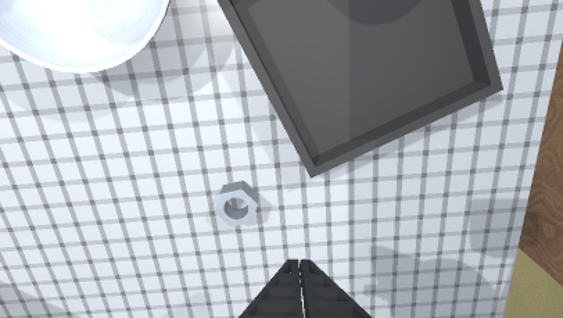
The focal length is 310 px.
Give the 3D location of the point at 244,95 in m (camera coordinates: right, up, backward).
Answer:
(-0.029, 0.050, -0.243)

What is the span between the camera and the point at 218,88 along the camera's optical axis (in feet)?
0.79

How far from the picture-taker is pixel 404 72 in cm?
23.5

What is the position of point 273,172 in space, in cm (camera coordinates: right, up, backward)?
(-0.7, -1.1, -26.8)

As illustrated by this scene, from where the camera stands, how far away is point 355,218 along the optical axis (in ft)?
0.94

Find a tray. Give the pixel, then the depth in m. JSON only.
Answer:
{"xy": [362, 25], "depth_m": 0.223}

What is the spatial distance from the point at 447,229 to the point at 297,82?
0.635 feet

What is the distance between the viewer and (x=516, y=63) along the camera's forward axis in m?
0.24

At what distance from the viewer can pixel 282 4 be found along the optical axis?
0.22 metres

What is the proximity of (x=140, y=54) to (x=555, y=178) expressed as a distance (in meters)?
0.54

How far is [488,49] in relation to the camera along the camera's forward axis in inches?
8.29

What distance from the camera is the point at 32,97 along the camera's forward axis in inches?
9.51

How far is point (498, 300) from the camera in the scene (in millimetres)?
324

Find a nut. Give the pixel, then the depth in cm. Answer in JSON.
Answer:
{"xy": [237, 213], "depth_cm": 27.4}
